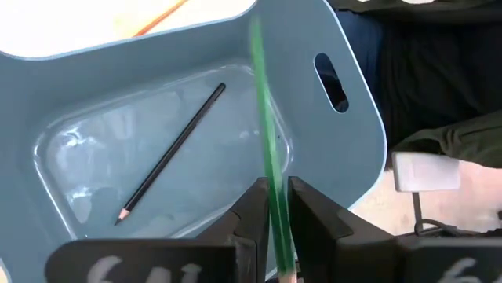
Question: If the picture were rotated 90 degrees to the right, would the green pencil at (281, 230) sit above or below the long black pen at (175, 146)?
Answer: below

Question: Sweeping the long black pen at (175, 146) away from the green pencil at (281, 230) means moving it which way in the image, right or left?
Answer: left

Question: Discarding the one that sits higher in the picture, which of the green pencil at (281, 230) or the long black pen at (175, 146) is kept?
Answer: the green pencil

